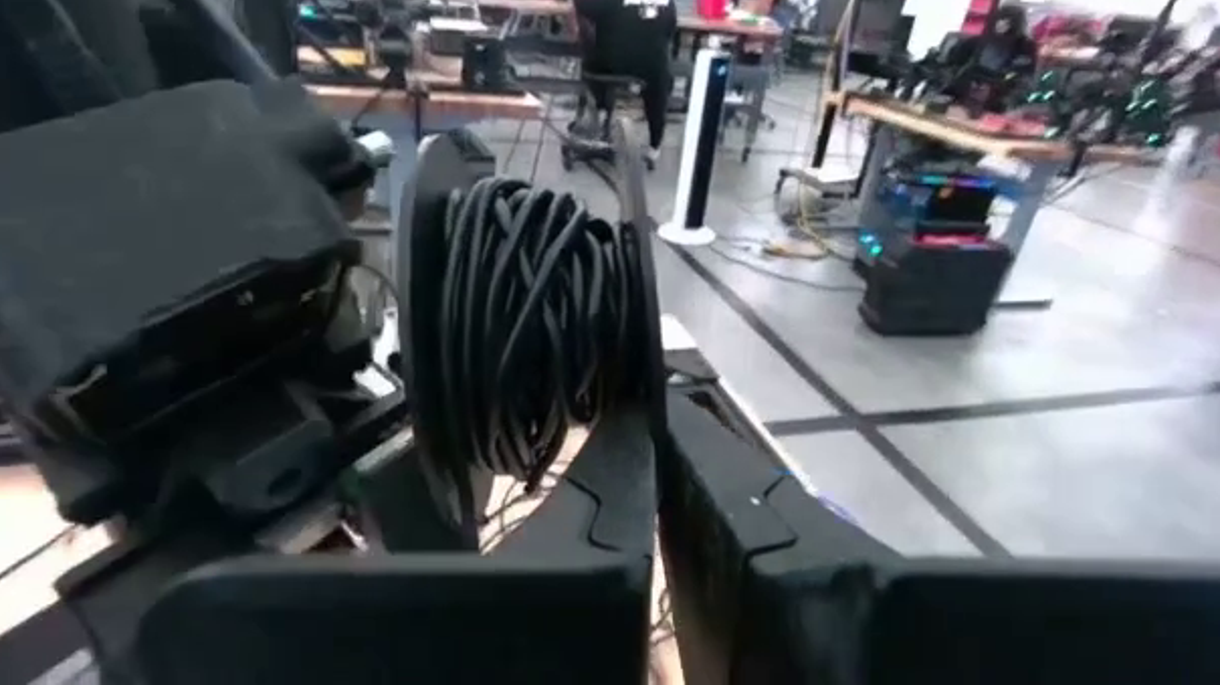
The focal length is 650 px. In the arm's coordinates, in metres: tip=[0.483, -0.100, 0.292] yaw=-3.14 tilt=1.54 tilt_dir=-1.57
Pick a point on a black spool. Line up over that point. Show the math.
Black spool: at (445, 172)
Spot straight below the gripper: (653, 425)
Offset right in the picture ≈ -0.040 m
Offset up in the picture ≈ 0.025 m
Picture right, in the arm's axes = (cos(yaw), sin(yaw)) = (cos(-3.14), sin(-3.14)) = (-1.000, -0.002)
Picture up, in the arm's axes = (-sin(yaw), cos(yaw)) = (0.002, -1.000)
Move = offset right · picture right + offset up · picture up = -0.040 · (-1.000, -0.002) + 0.025 · (0.002, -1.000) = (0.040, -0.025) m
Goal = tip + move = (0.483, -0.100) + (0.040, -0.025) = (0.523, -0.125) m
Length of the move = √(0.040² + (-0.025)²) = 0.047 m
Lined up already (within 0.02 m)? 0.047 ≥ 0.02, so no
